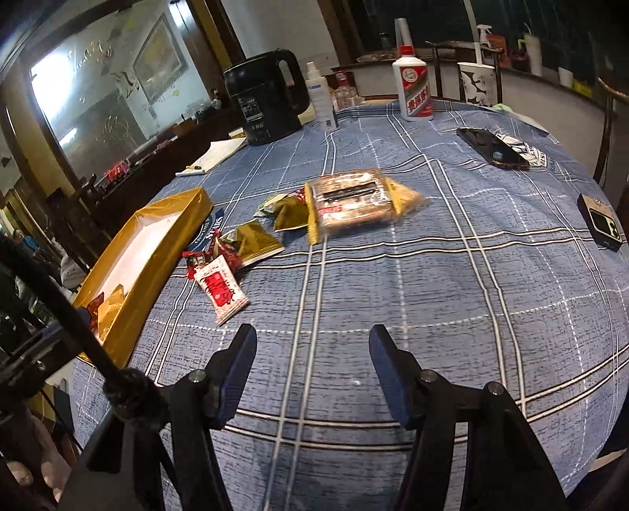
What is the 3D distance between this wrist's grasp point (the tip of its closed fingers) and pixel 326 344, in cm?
4.7

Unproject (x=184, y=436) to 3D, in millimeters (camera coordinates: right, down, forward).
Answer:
(-35, 47, 47)

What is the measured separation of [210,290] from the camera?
22.0 centimetres

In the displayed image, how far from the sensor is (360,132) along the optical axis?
41.8 cm

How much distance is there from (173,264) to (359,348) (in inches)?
10.40

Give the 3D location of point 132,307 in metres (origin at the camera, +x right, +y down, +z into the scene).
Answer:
(-0.209, 0.049, 0.222)

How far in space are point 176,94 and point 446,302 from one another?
192.1 centimetres

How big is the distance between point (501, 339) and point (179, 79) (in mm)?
2046

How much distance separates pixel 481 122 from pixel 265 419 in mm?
595

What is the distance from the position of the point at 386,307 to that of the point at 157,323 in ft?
0.793

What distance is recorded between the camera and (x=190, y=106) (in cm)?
128.9

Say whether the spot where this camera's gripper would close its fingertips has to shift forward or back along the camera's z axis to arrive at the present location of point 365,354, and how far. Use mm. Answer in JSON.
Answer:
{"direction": "forward", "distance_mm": 27}

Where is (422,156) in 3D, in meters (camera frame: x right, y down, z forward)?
(0.151, -0.150, 0.282)

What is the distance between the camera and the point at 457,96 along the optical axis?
0.922m

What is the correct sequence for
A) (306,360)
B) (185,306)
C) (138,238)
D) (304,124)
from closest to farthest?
1. (306,360)
2. (185,306)
3. (138,238)
4. (304,124)

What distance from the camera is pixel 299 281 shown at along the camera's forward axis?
21.8 cm

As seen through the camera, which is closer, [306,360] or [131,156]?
[306,360]

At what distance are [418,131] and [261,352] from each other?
0.447m

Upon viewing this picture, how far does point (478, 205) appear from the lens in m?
0.216

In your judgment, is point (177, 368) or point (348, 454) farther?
point (177, 368)

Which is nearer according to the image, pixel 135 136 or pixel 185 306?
pixel 185 306

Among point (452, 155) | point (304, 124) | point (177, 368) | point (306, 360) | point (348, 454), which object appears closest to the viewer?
point (348, 454)

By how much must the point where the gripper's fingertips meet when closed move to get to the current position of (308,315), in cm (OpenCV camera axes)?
(-0.4, 0.3, 6.3)

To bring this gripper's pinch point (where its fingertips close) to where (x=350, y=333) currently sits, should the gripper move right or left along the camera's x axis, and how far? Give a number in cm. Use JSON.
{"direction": "right", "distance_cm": 2.7}

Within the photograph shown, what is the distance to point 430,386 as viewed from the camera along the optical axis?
67mm

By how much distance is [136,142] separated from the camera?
1207 millimetres

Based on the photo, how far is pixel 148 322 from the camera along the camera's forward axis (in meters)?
0.236
